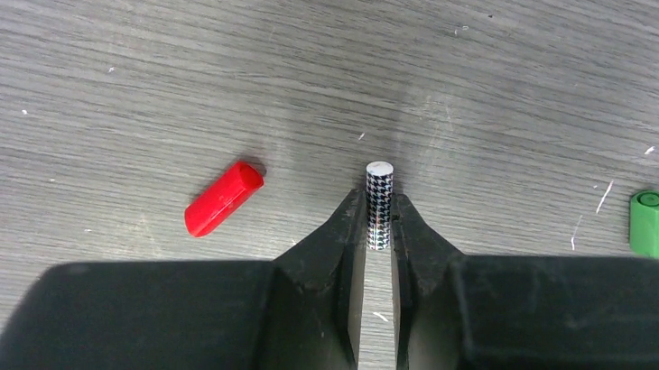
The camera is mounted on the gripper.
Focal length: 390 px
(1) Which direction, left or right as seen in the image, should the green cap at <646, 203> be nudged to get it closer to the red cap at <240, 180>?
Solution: left
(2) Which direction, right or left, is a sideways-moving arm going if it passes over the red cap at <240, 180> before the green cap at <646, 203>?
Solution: right
